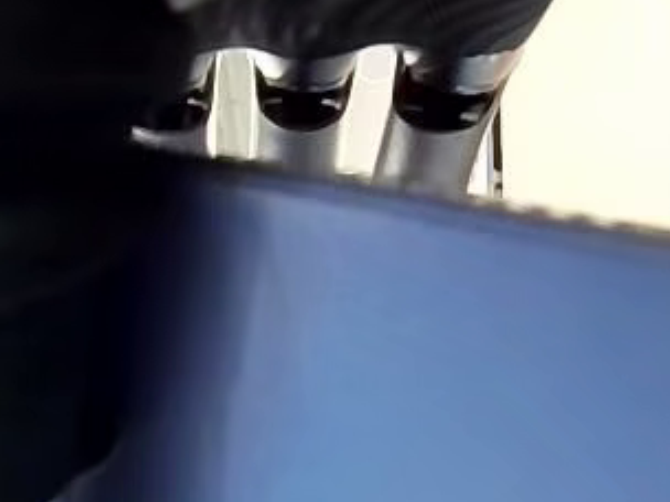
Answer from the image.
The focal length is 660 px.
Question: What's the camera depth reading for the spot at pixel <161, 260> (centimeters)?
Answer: 6.9

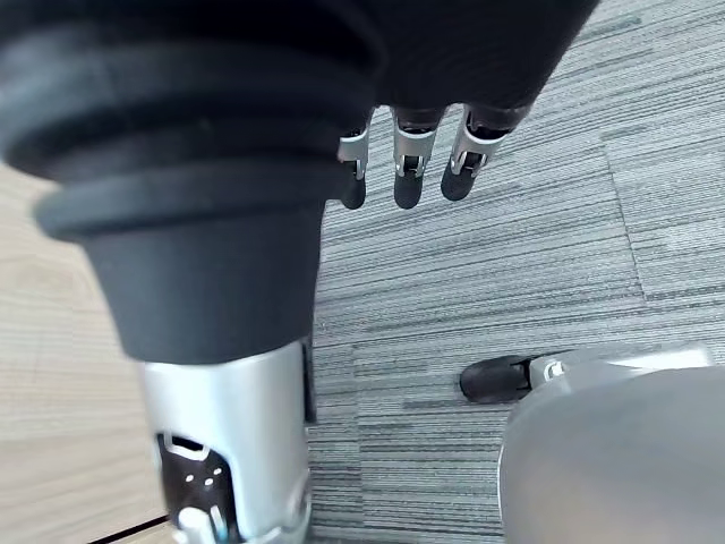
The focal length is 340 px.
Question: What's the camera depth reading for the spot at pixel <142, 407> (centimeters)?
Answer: 36.6

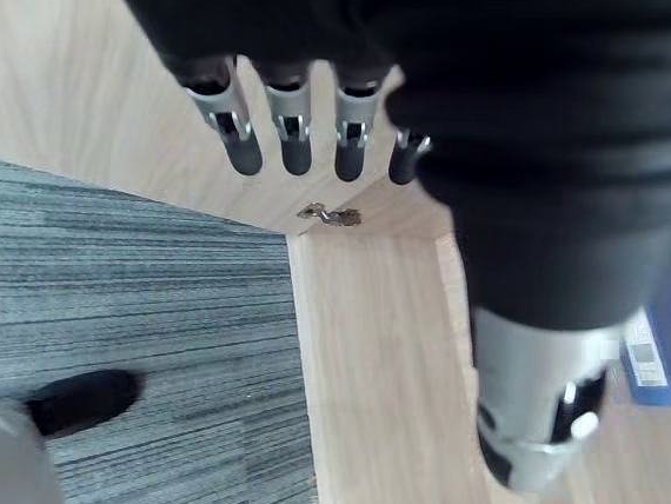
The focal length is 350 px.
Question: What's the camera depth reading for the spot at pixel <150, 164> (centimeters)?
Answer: 44.3

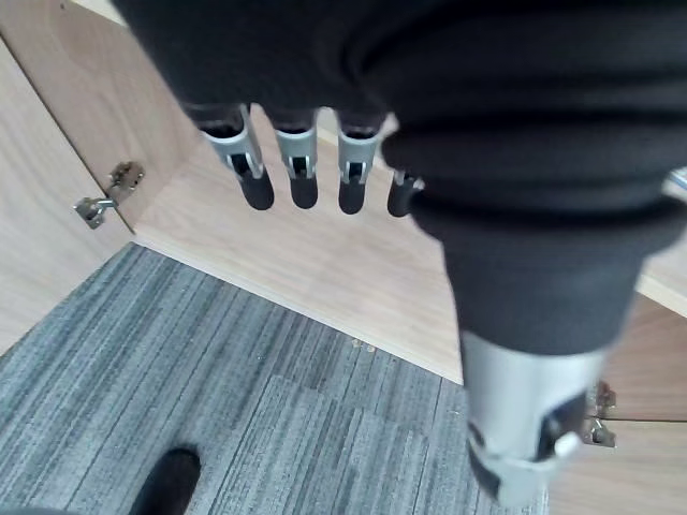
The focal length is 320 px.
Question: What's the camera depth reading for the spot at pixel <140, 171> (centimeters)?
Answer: 45.2

